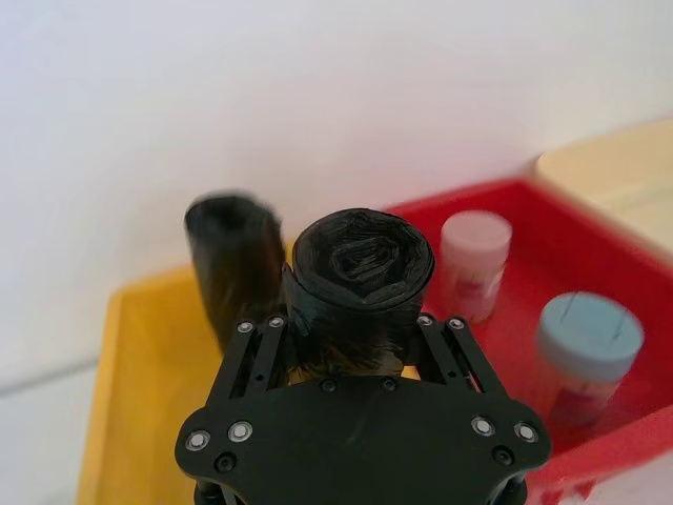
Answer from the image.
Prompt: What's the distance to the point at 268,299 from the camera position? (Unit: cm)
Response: ~23 centimetres

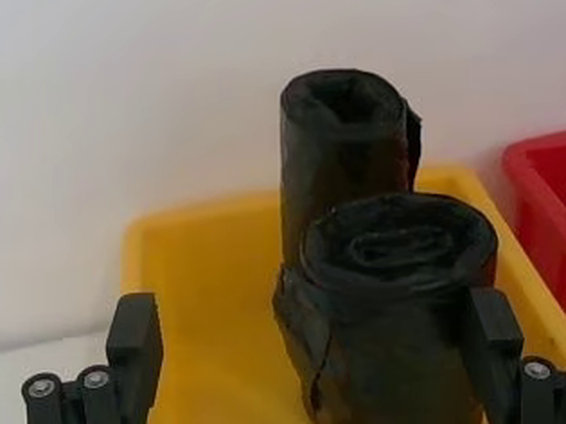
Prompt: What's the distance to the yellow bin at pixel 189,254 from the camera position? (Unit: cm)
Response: ~37 centimetres

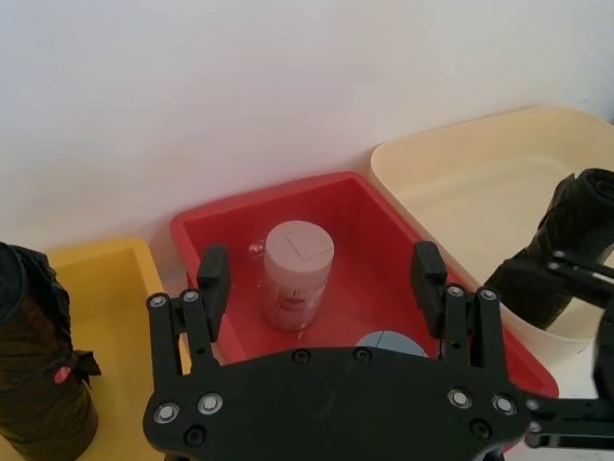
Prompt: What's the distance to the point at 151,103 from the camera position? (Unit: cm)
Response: ~28 centimetres

